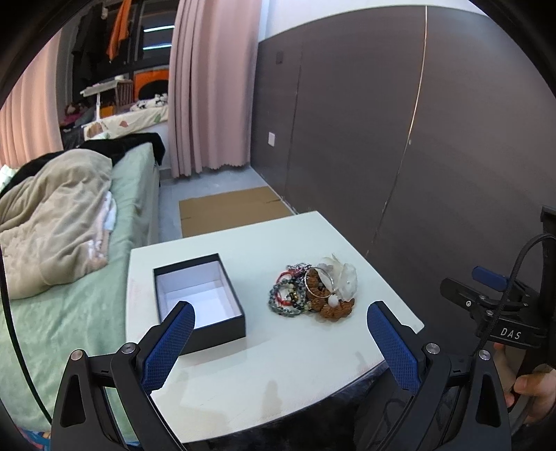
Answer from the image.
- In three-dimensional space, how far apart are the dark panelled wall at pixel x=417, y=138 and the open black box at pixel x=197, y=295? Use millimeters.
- Just about 716 millimeters.
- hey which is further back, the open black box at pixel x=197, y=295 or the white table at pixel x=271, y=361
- The open black box is farther.
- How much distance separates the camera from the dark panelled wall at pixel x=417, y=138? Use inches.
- It's about 20.1 inches away.
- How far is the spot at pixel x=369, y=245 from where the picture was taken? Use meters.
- Around 0.825 meters.
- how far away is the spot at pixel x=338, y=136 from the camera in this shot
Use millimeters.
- Around 831 millimeters.
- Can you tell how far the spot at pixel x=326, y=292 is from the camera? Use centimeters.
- Around 30.8 centimeters.
